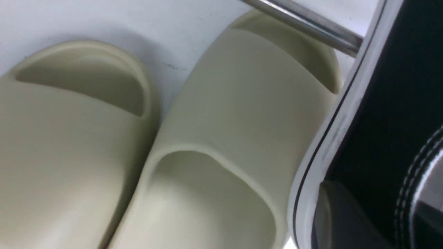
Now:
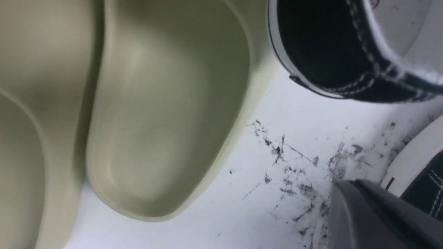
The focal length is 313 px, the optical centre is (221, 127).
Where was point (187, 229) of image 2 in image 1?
out of view
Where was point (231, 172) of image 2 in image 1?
out of view
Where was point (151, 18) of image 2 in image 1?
[179, 177]
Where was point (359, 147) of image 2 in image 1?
out of view
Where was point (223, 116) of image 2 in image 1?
out of view
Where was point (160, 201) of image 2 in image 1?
out of view
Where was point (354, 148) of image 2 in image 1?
out of view
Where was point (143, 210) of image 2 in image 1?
out of view
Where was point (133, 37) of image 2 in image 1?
[159, 194]
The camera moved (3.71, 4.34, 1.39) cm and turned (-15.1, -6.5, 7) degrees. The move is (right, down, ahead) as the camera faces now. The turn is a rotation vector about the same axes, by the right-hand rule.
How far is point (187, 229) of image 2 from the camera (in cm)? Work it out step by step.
Match in image 1: out of view, so can't triangulate
Depth by eye ≈ 24.3 cm
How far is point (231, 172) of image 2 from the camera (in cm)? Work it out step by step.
Match in image 1: out of view, so can't triangulate
Depth by eye ≈ 23.4 cm
